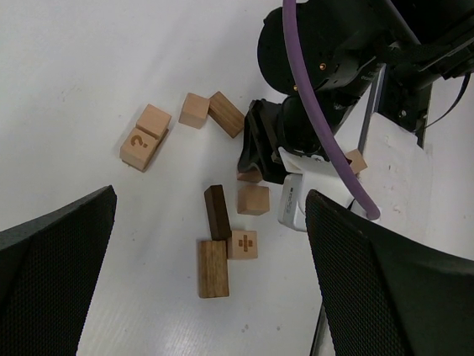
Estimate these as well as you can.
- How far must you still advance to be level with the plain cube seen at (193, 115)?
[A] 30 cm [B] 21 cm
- B
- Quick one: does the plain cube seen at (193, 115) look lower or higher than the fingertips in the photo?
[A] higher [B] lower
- A
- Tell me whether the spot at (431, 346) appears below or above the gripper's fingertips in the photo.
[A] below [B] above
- A
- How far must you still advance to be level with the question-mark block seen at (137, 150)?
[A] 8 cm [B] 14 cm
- B
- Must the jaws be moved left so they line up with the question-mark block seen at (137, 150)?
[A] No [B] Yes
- B
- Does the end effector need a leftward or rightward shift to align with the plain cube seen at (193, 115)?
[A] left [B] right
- A
